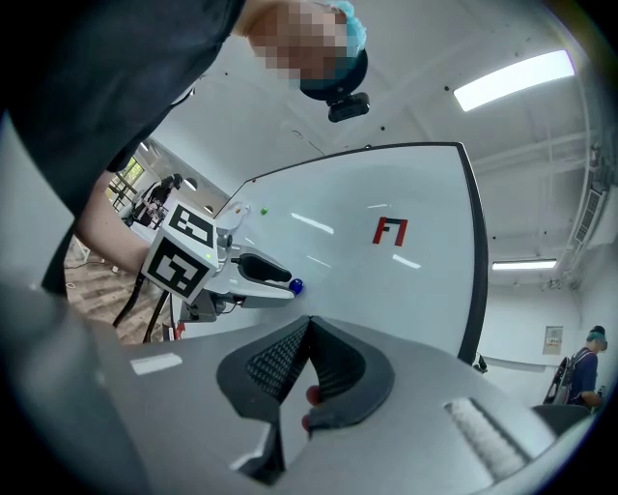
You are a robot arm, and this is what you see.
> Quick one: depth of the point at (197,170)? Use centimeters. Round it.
294 centimeters
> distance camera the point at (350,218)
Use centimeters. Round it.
29 centimeters
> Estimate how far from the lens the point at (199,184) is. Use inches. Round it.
145 inches
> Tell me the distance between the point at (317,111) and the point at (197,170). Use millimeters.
3211 millimeters
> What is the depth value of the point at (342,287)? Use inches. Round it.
9 inches
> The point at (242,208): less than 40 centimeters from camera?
No
